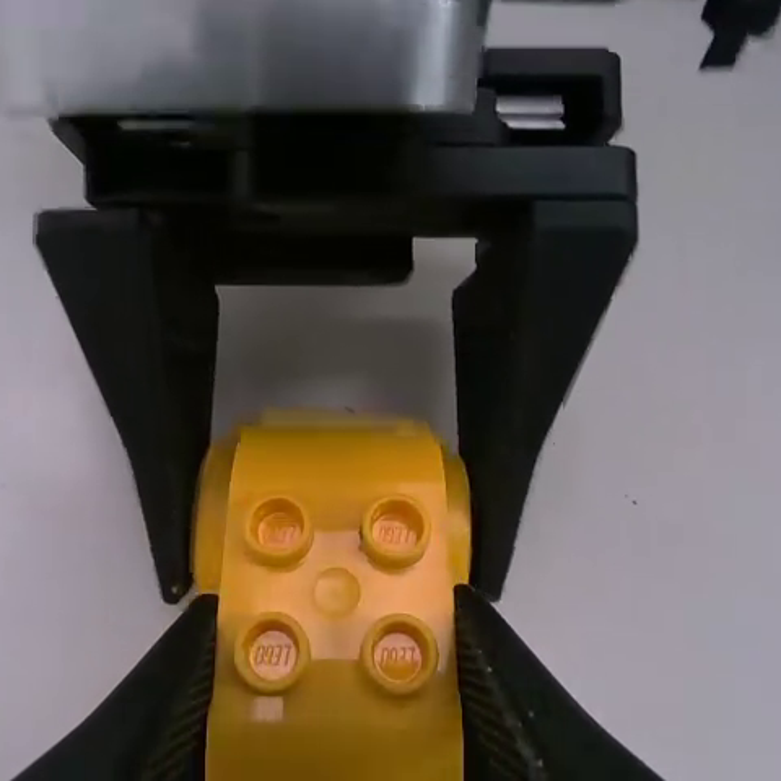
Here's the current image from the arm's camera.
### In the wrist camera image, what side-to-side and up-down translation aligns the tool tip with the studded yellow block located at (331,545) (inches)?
0.0 inches to the left, 0.6 inches up

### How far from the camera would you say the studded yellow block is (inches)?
3.5 inches

